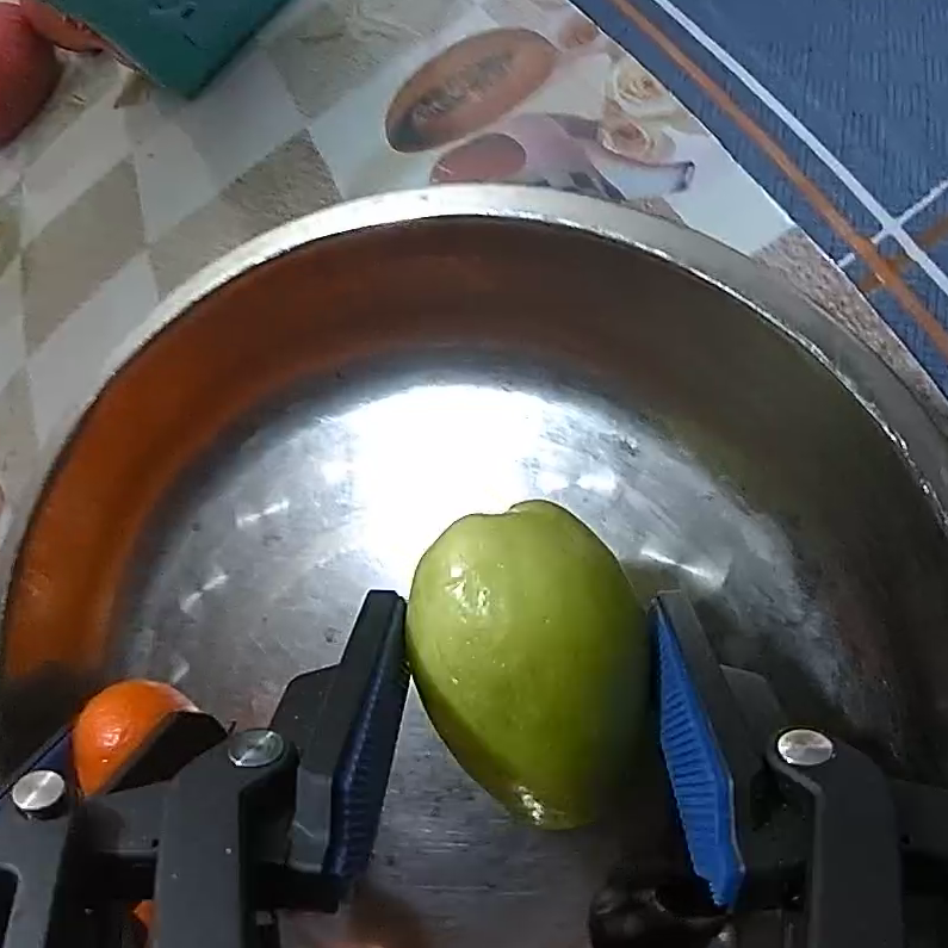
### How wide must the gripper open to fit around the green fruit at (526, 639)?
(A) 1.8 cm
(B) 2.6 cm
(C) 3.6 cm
(C)

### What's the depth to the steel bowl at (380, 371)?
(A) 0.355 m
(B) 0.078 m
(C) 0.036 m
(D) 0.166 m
(D)

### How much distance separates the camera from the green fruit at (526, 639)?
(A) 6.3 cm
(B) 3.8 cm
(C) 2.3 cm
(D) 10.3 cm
(D)

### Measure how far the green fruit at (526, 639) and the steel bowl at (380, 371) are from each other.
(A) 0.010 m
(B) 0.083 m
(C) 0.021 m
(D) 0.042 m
(B)

